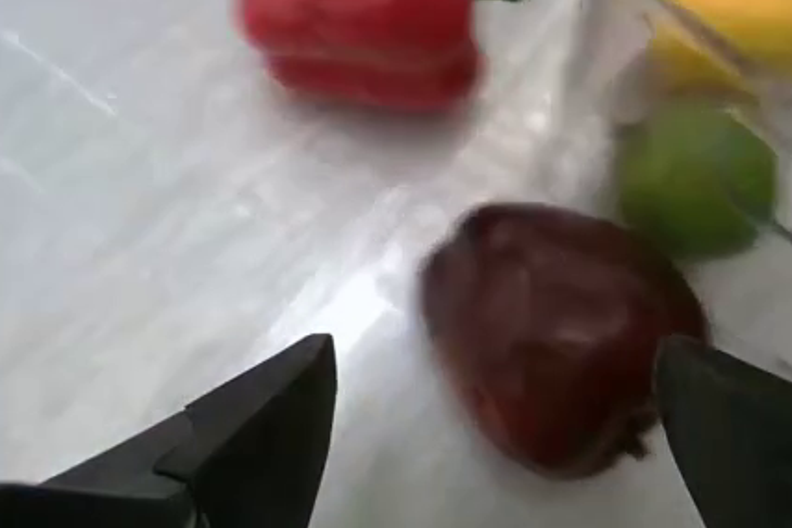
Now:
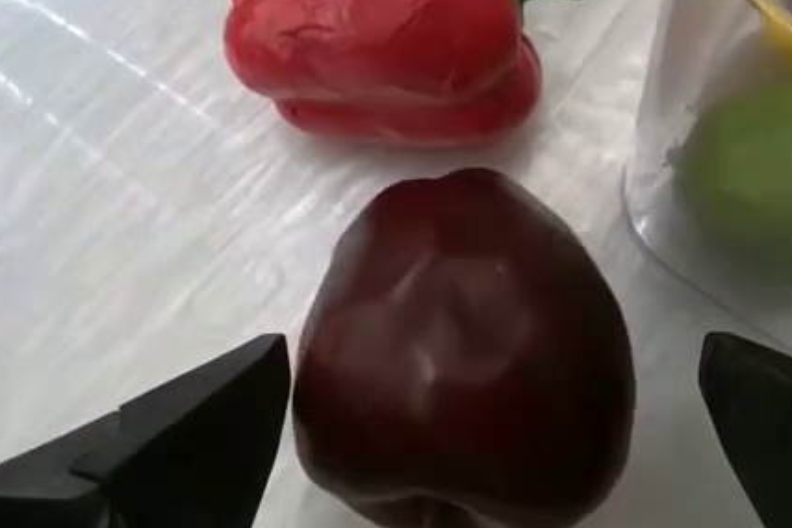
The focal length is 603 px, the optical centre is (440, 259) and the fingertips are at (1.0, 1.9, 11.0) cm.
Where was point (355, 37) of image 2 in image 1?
[354, 11]
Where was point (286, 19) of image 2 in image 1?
out of view
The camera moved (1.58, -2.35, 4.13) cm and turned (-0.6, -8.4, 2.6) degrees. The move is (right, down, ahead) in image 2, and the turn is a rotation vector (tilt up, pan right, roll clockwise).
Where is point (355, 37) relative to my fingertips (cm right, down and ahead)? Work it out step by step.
Match in image 1: (354, 11)
Lens distortion: small
Without the rotation = (354, 11) rotated by (0.6, 8.4, -2.6) degrees = (432, 9)
Shift in x = 432 - 355 = 77 px
Pixels from centre = 432 - 440 = -8 px
Depth = (focal length * move right - pixels from centre * move ahead) / shift = (603 * 1.58 - (-8) * 4.13) / 77 = (952.74 - (-33.04)) / 77 = 985.78 / 77 = 12.8 cm
Right of the camera = (x - centre x) * depth / focal length = (355 - 440) * 12.8 / 603 = -1.8 cm
Down from the camera = (y - centre y) * depth / focal length = (37 - 259) * 12.8 / 603 = -4.7 cm
Offset = (right, down, depth) - fingertips = (-1.8, -4.7, 12.8) - (1.0, 1.9, 11.0) = (-2.8, -6.6, 1.8) cm
Between the fingers? no
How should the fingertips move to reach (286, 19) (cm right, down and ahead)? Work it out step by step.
Match in image 1: out of view, so can't triangulate
Depth by eye ~ 13.8 cm
Right of the camera = (x - centre x) * depth / focal length = (286 - 440) * 13.8 / 603 = -3.5 cm
Down from the camera = (y - centre y) * depth / focal length = (19 - 259) * 13.8 / 603 = -5.5 cm
Offset = (right, down, depth) - fingertips = (-3.5, -5.5, 13.8) - (1.0, 1.9, 11.0) = (-4.5, -7.4, 2.8) cm
Between the fingers? no
